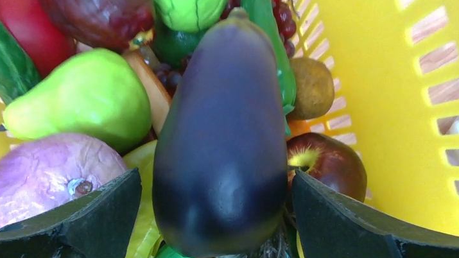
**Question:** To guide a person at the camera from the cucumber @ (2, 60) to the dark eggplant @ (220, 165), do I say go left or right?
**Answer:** Right.

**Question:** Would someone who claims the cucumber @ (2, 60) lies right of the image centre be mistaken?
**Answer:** Yes.

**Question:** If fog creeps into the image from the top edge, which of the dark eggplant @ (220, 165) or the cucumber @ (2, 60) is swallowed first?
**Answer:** The cucumber.

